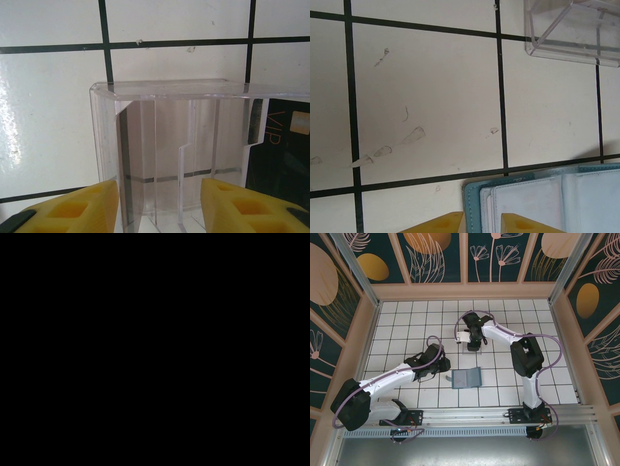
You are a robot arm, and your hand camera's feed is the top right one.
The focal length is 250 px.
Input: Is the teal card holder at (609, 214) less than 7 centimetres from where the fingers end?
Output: No.
